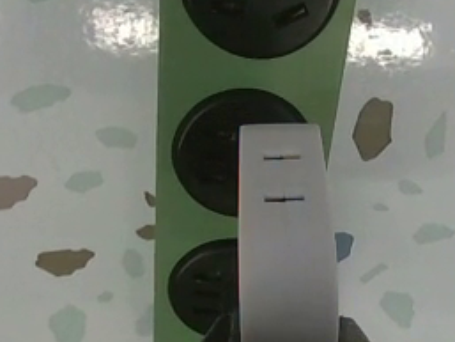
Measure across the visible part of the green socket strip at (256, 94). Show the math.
Actual span ≈ 4.5 cm
Edge pixels: (157, 77), (337, 108)
Span in pixels = √((337 − 157)² + (108 − 77)²) = 183 px
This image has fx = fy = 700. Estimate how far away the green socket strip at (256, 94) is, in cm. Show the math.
Distance from the camera = focal length × actual span ÷ span in pixels = 700 × 4.5 ÷ 183 = 17.2 cm
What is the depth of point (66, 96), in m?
0.198
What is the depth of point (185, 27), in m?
0.163
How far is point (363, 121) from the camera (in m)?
0.212
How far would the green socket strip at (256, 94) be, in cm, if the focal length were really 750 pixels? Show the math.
Distance from the camera = focal length × actual span ÷ span in pixels = 750 × 4.5 ÷ 183 = 18.4 cm
